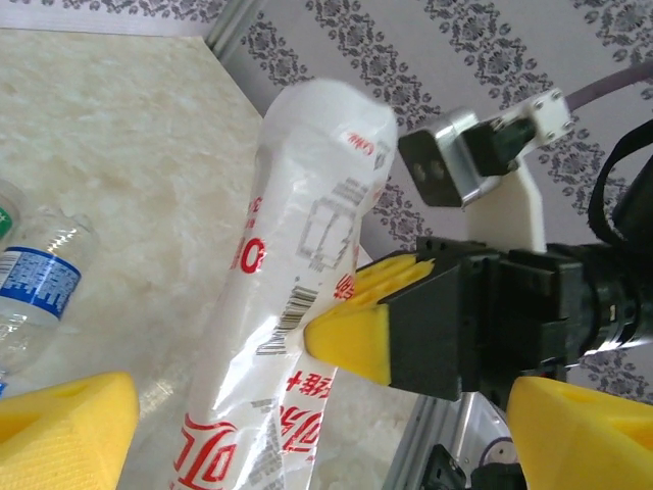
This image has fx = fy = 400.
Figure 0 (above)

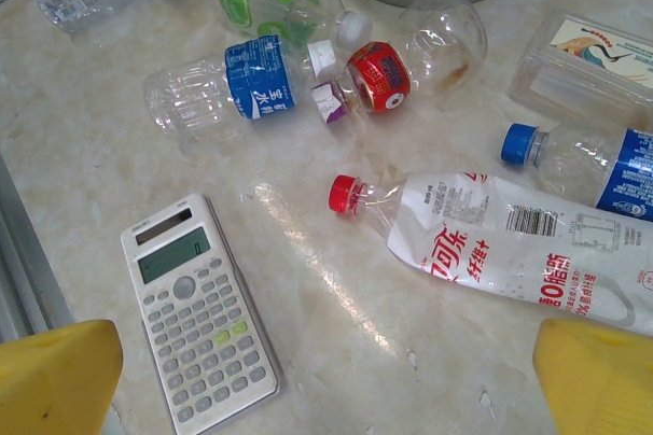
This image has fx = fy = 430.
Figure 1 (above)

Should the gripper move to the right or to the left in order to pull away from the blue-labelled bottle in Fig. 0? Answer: Right.
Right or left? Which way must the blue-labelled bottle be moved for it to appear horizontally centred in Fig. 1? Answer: Left.
